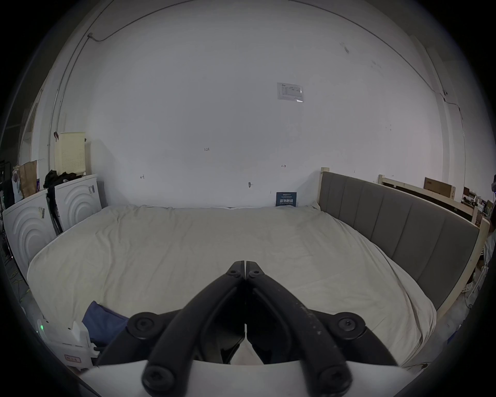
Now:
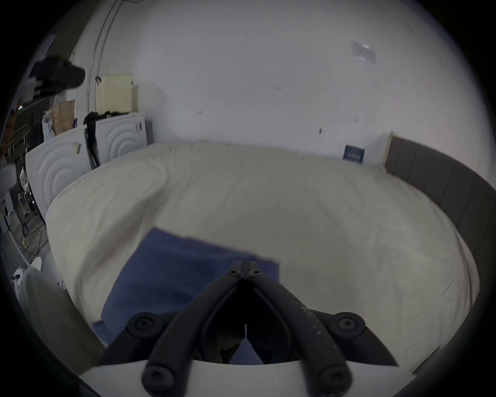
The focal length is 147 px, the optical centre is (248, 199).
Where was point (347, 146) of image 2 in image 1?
[278, 193]
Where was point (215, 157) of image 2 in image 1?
[150, 232]
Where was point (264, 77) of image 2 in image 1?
[194, 139]
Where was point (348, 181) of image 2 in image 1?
[261, 243]
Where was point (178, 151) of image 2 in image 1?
[123, 222]
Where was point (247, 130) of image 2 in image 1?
[184, 192]
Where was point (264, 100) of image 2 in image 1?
[196, 162]
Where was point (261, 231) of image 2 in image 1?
[168, 308]
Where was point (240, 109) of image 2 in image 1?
[175, 173]
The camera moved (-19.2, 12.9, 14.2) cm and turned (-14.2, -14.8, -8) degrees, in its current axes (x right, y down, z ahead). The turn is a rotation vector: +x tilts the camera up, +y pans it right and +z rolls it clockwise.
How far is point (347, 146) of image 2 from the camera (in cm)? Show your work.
Match in image 1: (278, 193)
Lens distortion: too large to triangulate
Depth by eye ≈ 90.7 cm
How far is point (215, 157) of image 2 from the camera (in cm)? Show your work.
Match in image 1: (150, 232)
Lens distortion: too large to triangulate
Depth by eye ≈ 66.8 cm
